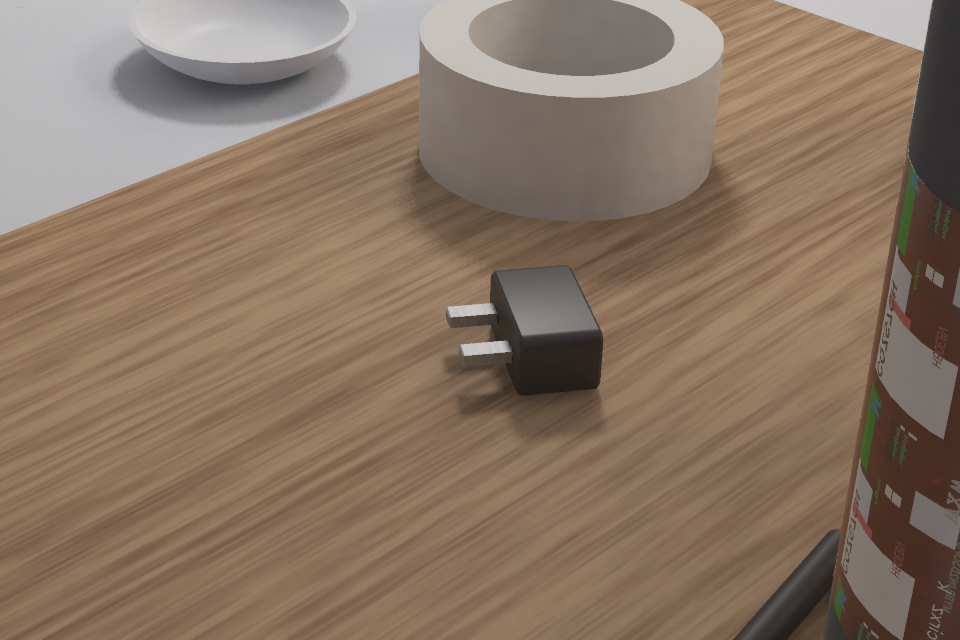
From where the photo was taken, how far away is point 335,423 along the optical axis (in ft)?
1.688

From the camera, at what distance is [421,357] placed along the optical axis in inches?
21.48

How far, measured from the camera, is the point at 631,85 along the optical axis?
60.7 centimetres

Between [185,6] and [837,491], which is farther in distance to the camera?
[185,6]

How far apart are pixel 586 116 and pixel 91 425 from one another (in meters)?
0.202

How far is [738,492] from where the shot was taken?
0.491 m

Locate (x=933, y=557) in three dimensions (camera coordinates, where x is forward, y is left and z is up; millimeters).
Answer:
(349, -90, -47)

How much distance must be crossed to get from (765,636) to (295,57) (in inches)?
13.80

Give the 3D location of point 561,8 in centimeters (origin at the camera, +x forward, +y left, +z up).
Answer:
(68.0, -3.2, 12.1)

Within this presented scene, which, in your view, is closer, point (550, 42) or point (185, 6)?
point (550, 42)

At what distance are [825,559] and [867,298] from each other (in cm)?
15.3

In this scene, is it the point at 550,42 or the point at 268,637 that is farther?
the point at 550,42

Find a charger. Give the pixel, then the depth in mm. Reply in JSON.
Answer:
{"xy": [536, 331], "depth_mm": 521}

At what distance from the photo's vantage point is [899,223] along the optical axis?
13.43 inches

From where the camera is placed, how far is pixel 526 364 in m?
0.520

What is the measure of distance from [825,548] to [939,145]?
165 millimetres

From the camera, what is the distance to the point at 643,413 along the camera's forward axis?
523mm

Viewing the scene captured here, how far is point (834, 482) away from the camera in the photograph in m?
0.496
